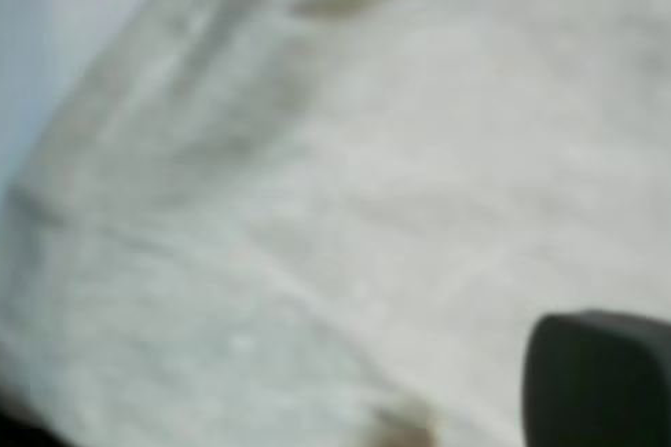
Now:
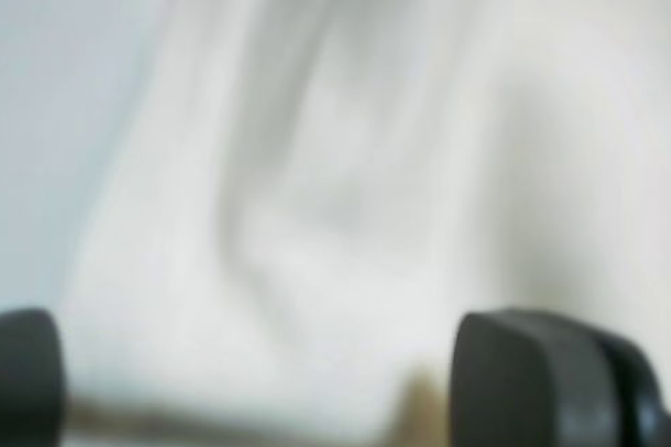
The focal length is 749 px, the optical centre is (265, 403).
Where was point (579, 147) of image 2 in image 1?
[418, 45]
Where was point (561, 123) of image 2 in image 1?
[404, 22]
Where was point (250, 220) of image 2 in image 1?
[131, 96]
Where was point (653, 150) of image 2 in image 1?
[479, 50]
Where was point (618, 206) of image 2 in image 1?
[448, 98]
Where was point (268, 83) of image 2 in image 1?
out of view
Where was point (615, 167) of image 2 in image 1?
[447, 63]
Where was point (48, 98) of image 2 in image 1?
out of view
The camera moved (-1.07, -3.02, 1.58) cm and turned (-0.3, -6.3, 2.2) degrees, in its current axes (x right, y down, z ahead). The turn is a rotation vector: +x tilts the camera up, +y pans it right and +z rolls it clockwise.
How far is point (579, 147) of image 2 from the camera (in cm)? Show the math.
In image 1: (418, 45)
Lens distortion: small
Corrected for the turn = (418, 45) rotated by (0.3, 6.3, -2.2) degrees = (492, 23)
Shift in y = 23 − 147 = -124 px
Pixels from centre = 23 − 403 = -380 px
Depth = (focal length × move down − pixels from centre × move ahead) / shift = (749 × (-3.02) − (-380) × 1.58) / (-124) = (-2261.98 − (-600.4)) / (-124) = -1661.58 / (-124) = 13.4 cm
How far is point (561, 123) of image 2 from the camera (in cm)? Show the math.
In image 1: (404, 22)
Lens distortion: small
Corrected for the turn = (404, 22) rotated by (0.3, 6.3, -2.2) degrees = (476, 0)
Shift in y = 0 − 123 = -123 px
Pixels from centre = 0 − 403 = -403 px
Depth = (focal length × move down − pixels from centre × move ahead) / shift = (749 × (-3.02) − (-403) × 1.58) / (-123) = (-2261.98 − (-636.74)) / (-123) = -1625.24 / (-123) = 13.2 cm
